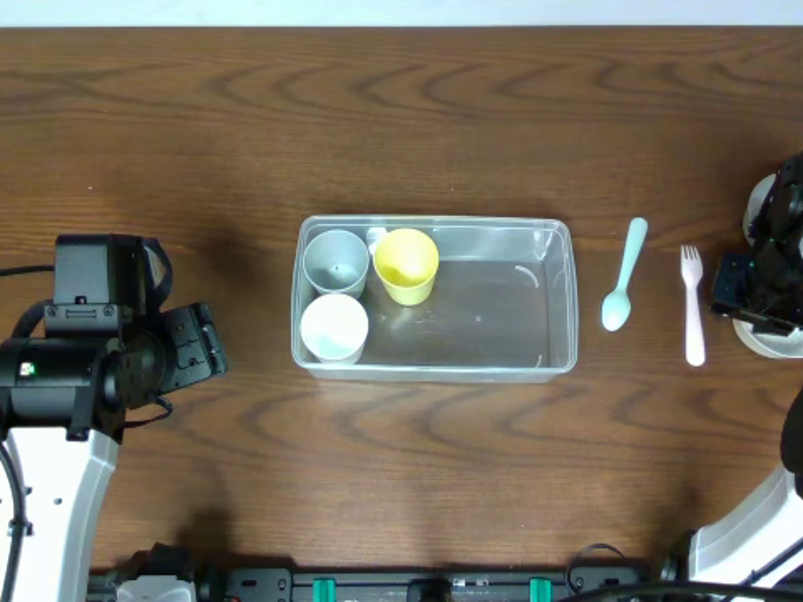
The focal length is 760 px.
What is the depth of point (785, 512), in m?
0.550
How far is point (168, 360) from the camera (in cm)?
61.1
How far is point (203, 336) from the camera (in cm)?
65.8
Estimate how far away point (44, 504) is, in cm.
42.6
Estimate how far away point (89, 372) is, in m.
0.456
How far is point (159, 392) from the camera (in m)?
0.639
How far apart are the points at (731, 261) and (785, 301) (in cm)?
7.7
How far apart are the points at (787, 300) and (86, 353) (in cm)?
66.9
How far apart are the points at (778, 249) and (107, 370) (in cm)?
60.8
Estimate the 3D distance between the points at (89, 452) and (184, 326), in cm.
20.6
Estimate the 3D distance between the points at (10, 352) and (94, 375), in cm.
5.7
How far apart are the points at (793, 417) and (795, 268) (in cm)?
23.4
